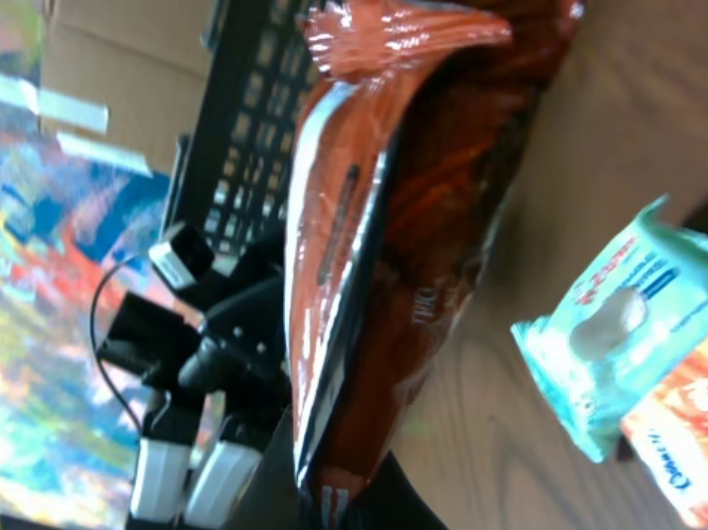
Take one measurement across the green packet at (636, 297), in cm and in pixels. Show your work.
Real size ≈ 6.5 cm
Edge pixels: (600, 253), (685, 355)
Size in pixels = √((685 - 600)² + (355 - 253)²) = 133 px
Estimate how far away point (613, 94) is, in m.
0.322
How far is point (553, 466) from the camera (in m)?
0.284
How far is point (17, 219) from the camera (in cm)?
108.1
